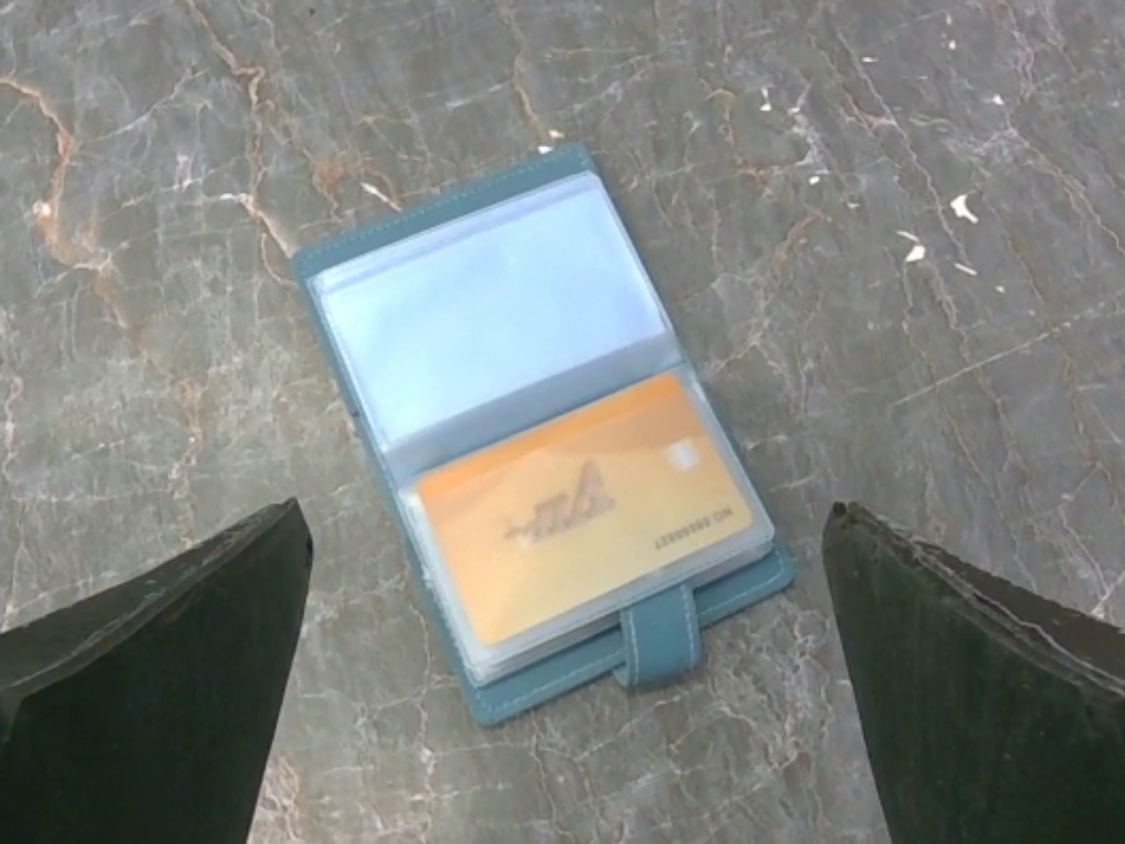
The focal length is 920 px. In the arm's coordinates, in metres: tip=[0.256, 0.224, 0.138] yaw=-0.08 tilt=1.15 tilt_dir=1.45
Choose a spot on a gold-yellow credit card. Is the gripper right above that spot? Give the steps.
Gold-yellow credit card: pixel (581, 504)
Spot straight below the gripper: (537, 581)
Error right in the picture ≈ 0.012 m
Error up in the picture ≈ 0.022 m
Picture right, in the arm's axes = (cos(yaw), sin(yaw)) = (cos(-0.08), sin(-0.08)) = (0.997, -0.080)
Picture up, in the arm's axes = (-sin(yaw), cos(yaw)) = (0.080, 0.997)
Move = error right × picture right + error up × picture up = 0.012 × (0.997, -0.080) + 0.022 × (0.080, 0.997) = (0.014, 0.021) m
Goal = tip + move = (0.256, 0.224) + (0.014, 0.021) = (0.270, 0.245) m
Distance to move = √(0.014² + 0.021²) = 0.025 m
Lined up (within 0.02 m)? 0.025 ≥ 0.02, so no
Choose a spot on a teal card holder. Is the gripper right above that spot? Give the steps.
Teal card holder: pixel (430, 413)
Spot straight below the gripper: (537, 581)
Error right in the picture ≈ -0.032 m
Error up in the picture ≈ 0.050 m
Picture right, in the arm's axes = (cos(yaw), sin(yaw)) = (cos(-0.08), sin(-0.08)) = (0.997, -0.080)
Picture up, in the arm's axes = (-sin(yaw), cos(yaw)) = (0.080, 0.997)
Move = error right × picture right + error up × picture up = -0.032 × (0.997, -0.080) + 0.050 × (0.080, 0.997) = (-0.028, 0.052) m
Goal = tip + move = (0.256, 0.224) + (-0.028, 0.052) = (0.228, 0.276) m
Distance to move = √((-0.028)² + 0.052²) = 0.059 m
Lined up (within 0.02 m)? 0.059 ≥ 0.02, so no
